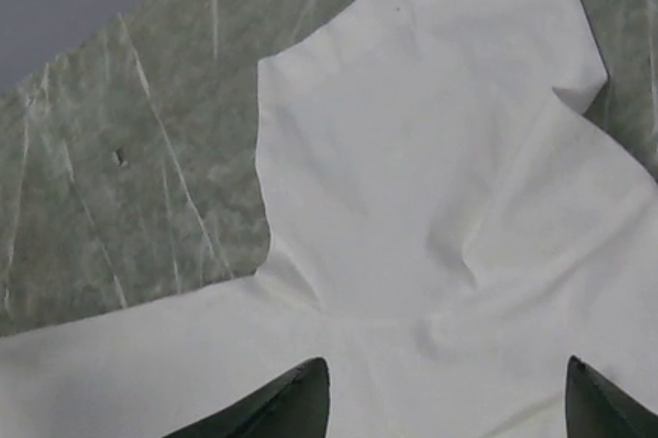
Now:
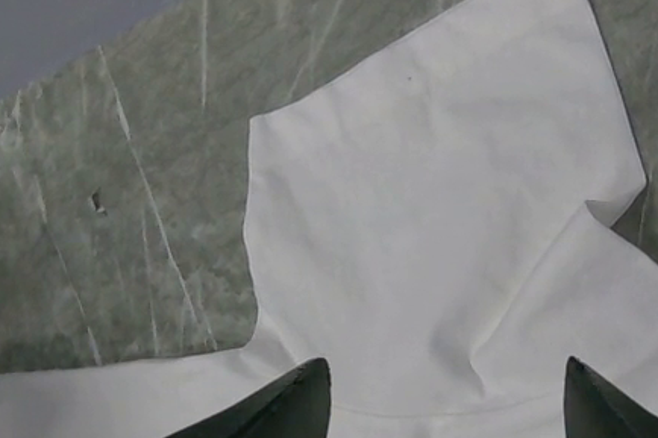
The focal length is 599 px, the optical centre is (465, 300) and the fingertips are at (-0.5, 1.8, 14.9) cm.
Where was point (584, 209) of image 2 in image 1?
[554, 99]
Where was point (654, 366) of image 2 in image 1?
[623, 238]
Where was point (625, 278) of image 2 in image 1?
[592, 159]
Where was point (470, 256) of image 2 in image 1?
[457, 161]
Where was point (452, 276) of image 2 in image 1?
[442, 181]
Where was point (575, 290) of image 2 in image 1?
[549, 174]
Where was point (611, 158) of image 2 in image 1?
[576, 59]
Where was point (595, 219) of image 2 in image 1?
[564, 106]
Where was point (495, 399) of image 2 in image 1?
[486, 289]
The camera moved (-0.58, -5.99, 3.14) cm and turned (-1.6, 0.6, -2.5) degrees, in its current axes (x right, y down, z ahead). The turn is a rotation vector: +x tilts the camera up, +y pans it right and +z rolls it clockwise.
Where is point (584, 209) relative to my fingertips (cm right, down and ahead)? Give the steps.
Same point in image 1: (554, 99)
Lens distortion: small
Corrected for the turn = (554, 99) rotated by (1.6, -0.6, 2.5) degrees = (558, 85)
Parallax in y = 85 − 209 = -124 px
Pixels from centre = 85 − 300 = -215 px
Depth = (focal length × move down − pixels from centre × move ahead) / parallax = (599 × (-5.99) − (-215) × 3.14) / (-124) = (-3588.01 − (-675.1)) / (-124) = -2912.91 / (-124) = 23.5 cm
Right of the camera = (x − centre x) × depth / focal length = (584 − 465) × 23.5 / 599 = 4.7 cm
Down from the camera = (y − centre y) × depth / focal length = (209 − 300) × 23.5 / 599 = -3.6 cm
Offset = (right, down, depth) − fingertips = (4.7, -3.6, 23.5) − (-0.5, 1.8, 14.9) = (5.2, -5.4, 8.6) cm
Would closing now pinch that exact spot? no
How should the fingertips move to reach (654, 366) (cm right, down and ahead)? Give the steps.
Same point in image 1: (623, 238)
Lens distortion: small
Corrected for the turn = (623, 238) rotated by (1.6, -0.6, 2.5) degrees = (620, 228)
Parallax in y = 228 − 366 = -138 px
Pixels from centre = 228 − 300 = -72 px
Depth = (focal length × move down − pixels from centre × move ahead) / parallax = (599 × (-5.99) − (-72) × 3.14) / (-138) = (-3588.01 − (-226.08)) / (-138) = -3361.93 / (-138) = 24.4 cm
Right of the camera = (x − centre x) × depth / focal length = (654 − 465) × 24.4 / 599 = 7.7 cm
Down from the camera = (y − centre y) × depth / focal length = (366 − 300) × 24.4 / 599 = 2.7 cm
Offset = (right, down, depth) − fingertips = (7.7, 2.7, 24.4) − (-0.5, 1.8, 14.9) = (8.2, 0.9, 9.5) cm
Would closing now pinch that exact spot? no
